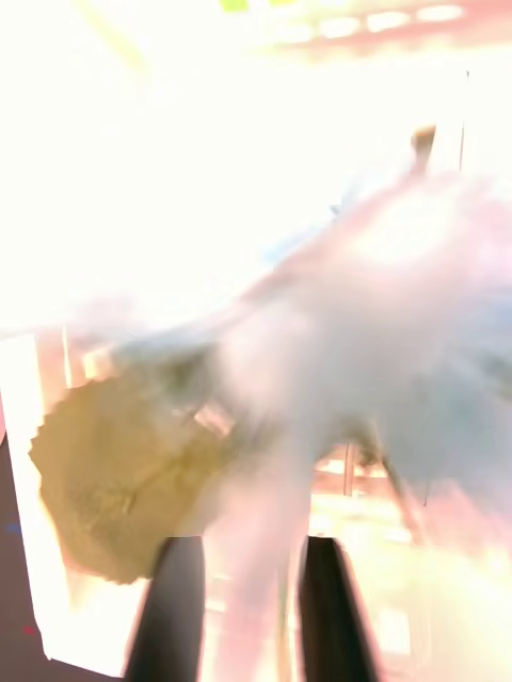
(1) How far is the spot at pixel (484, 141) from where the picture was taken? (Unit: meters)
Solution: 0.223 m
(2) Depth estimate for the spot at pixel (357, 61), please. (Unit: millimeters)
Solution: 229 mm
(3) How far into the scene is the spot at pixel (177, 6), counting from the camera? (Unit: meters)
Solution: 0.209 m
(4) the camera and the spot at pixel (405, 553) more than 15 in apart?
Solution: No
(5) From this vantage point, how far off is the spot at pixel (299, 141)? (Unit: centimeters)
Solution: 24.6 cm
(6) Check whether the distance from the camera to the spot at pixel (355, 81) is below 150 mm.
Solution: No
